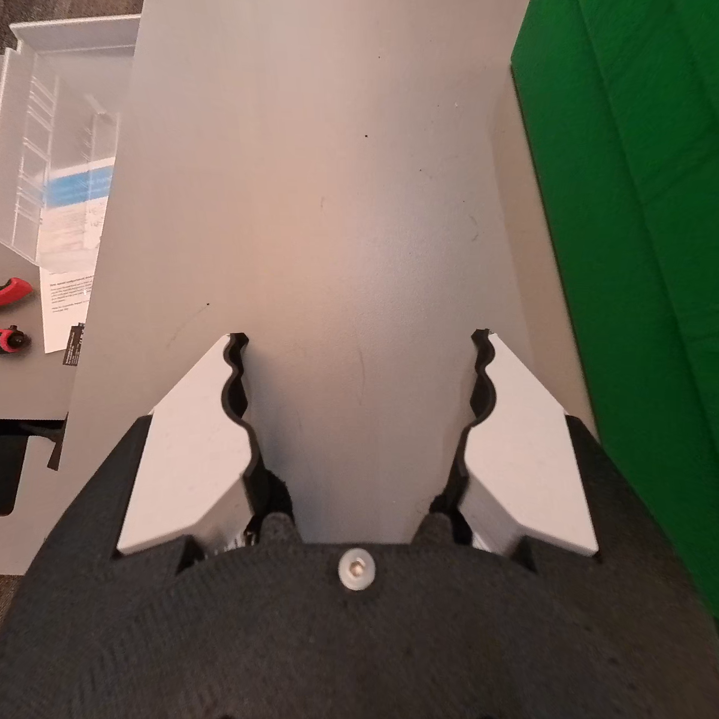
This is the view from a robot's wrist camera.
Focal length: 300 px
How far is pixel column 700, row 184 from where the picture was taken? Roughly 8.3cm from the viewpoint.
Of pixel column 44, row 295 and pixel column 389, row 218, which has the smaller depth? Should be pixel column 389, row 218.
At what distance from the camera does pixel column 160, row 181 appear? That's 16.0cm.
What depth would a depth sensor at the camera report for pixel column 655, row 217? Its depth is about 9.6cm.
